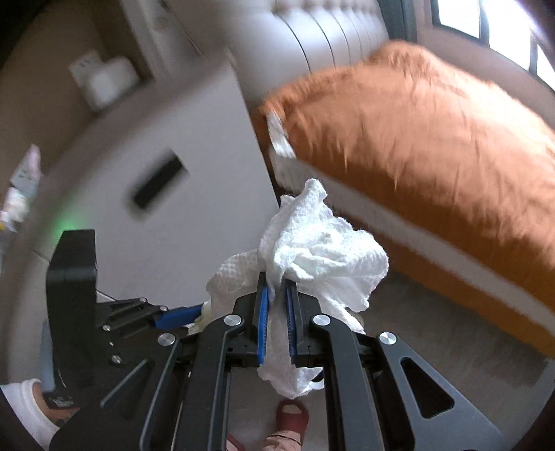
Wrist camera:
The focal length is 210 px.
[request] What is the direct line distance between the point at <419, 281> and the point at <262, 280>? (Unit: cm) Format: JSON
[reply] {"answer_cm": 69.5}
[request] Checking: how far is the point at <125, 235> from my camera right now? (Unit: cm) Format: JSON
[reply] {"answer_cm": 20.4}
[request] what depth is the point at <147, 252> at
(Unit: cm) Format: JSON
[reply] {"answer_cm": 24.1}
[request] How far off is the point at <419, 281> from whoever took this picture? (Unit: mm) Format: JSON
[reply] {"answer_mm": 585}
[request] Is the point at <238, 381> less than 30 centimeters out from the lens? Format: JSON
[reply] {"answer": false}
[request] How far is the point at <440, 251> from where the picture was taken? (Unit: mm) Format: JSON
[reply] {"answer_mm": 392}
